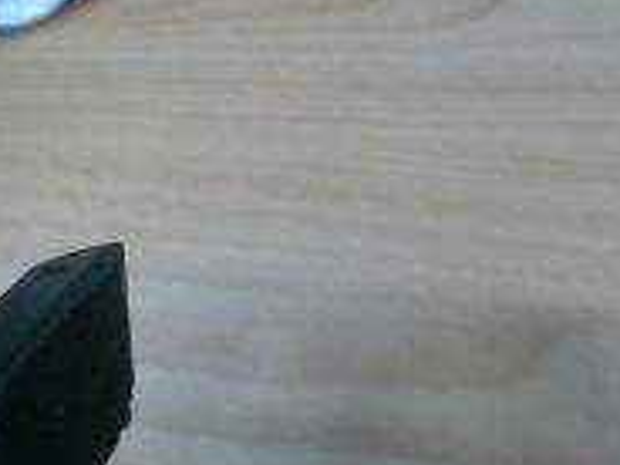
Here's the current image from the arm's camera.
Estimate the distance between the camera and pixel (352, 200).
158 millimeters
Determine whether pixel (69, 463) or pixel (500, 379) is closer to the camera.
pixel (69, 463)
What distance is pixel (220, 443) from the camera at?
129 millimeters
Find the distance between pixel (163, 456) and the camera.
129 millimeters
Check whether the distance from the camera to pixel (170, 284) is below 70 millimeters.
no
